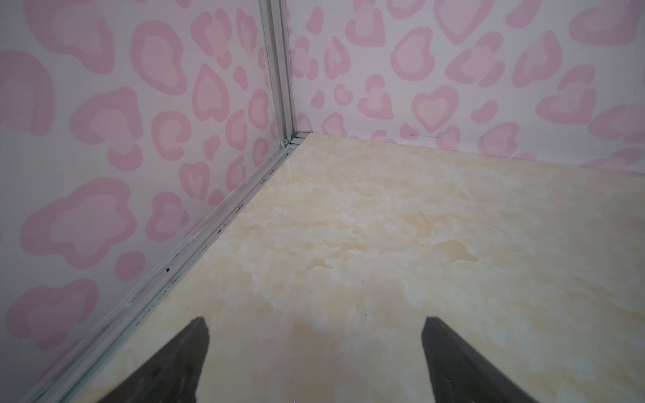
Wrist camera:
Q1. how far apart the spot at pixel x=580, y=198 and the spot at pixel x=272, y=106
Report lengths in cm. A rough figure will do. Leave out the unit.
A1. 51

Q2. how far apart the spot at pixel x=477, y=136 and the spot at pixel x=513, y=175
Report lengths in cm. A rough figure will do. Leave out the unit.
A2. 10

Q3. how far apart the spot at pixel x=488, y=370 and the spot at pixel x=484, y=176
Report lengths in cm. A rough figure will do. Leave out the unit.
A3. 35

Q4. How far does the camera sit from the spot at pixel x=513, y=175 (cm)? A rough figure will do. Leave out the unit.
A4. 34

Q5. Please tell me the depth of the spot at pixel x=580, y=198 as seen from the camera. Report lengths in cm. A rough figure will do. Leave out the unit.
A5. 29

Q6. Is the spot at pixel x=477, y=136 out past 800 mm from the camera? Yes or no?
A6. no

